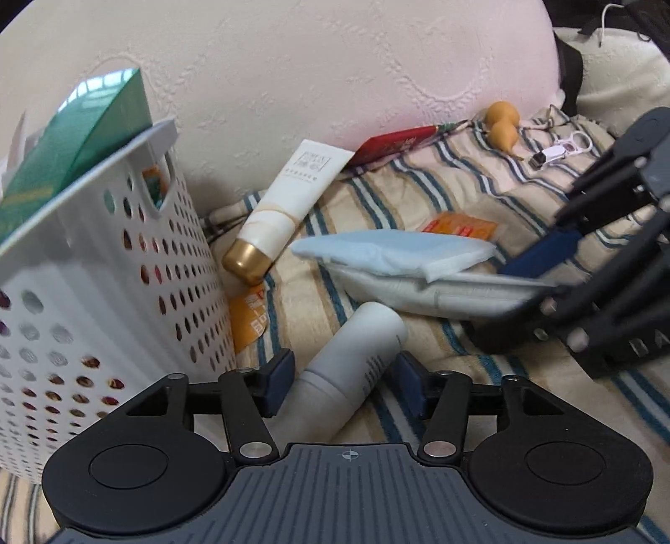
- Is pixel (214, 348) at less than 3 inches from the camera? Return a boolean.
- false
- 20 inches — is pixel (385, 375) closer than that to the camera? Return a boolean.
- true
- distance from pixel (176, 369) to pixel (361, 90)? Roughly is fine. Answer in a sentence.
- As the crow flies, pixel (176, 369) to pixel (361, 90) is 13 inches.
